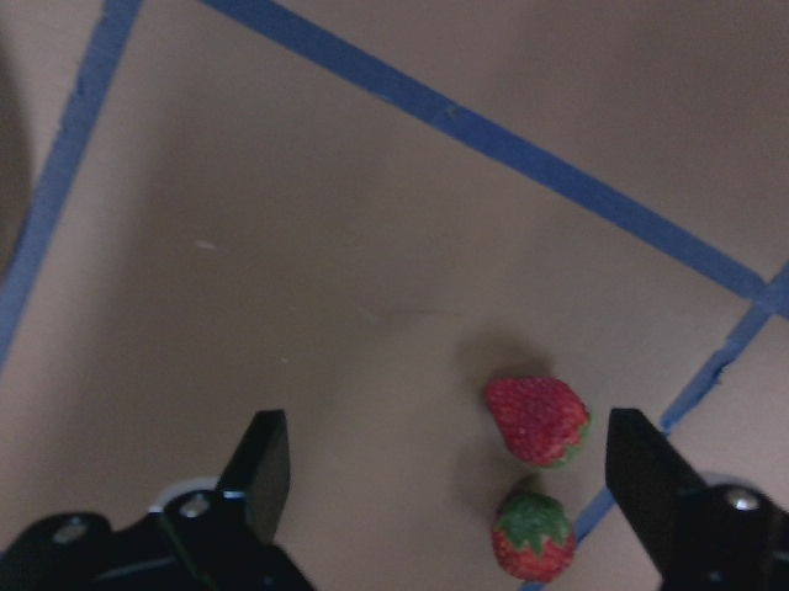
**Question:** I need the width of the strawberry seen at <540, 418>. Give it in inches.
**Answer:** 1.2 inches

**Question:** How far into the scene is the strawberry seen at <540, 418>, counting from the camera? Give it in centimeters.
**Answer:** 19.5 centimeters

